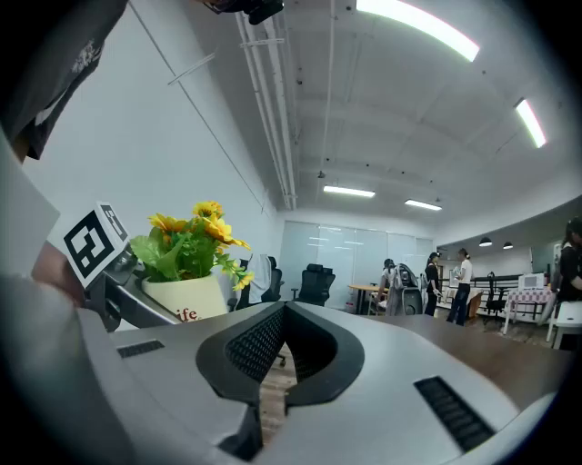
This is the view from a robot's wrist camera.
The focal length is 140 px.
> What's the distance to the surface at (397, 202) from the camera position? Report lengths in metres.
4.14
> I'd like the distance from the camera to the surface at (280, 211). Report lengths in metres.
4.52
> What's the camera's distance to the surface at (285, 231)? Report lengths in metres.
4.35
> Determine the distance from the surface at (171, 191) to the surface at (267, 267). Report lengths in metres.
1.33
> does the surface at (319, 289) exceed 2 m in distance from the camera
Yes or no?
yes
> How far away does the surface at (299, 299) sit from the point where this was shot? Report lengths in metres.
2.59
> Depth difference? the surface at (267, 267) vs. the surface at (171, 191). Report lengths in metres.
0.93
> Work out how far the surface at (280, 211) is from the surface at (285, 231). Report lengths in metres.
0.71
